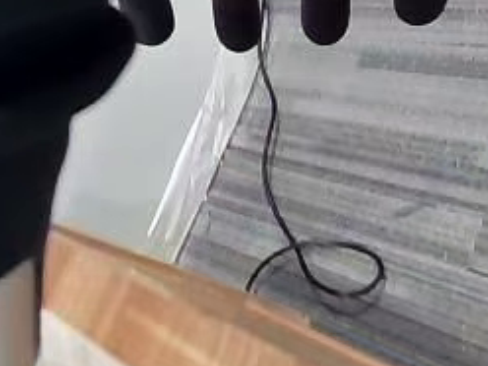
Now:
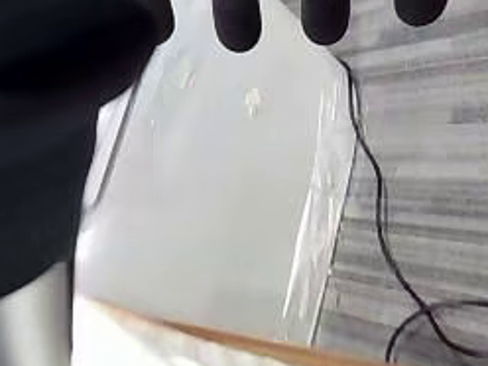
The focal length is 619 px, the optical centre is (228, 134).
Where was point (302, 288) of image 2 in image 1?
[173, 209]
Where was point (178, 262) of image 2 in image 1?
hidden
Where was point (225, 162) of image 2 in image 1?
hidden
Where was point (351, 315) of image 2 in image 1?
[218, 244]
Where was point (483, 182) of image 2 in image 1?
[376, 129]
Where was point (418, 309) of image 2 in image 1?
[287, 245]
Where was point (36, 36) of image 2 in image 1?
on the gripper
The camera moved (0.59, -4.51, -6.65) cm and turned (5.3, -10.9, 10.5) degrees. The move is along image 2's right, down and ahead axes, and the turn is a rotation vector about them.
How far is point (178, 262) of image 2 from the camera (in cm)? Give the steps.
Match in image 1: hidden, so can't triangulate
Depth by eye ≈ 85.7 cm
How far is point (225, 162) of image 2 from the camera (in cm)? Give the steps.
Match in image 1: hidden, so can't triangulate
Depth by eye ≈ 90.3 cm
